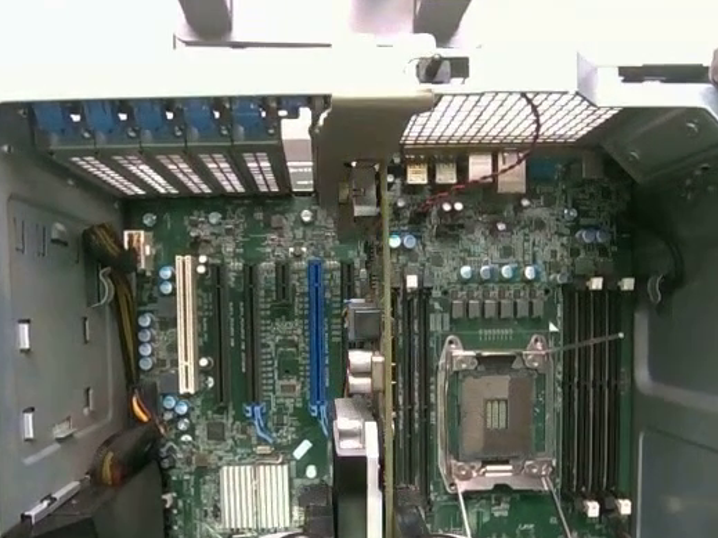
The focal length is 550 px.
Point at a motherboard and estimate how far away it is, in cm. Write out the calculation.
Pixel: (512, 284)
Edge pixels: (140, 363), (628, 363)
Apparent size = 628 - 140 = 488 px
True size ~ 31.4 cm
Depth = focal length * true size / apparent size = 550 * 31.4 / 488 = 35.4 cm
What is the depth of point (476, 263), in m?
0.35
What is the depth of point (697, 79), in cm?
21.8
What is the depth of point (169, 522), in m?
0.35
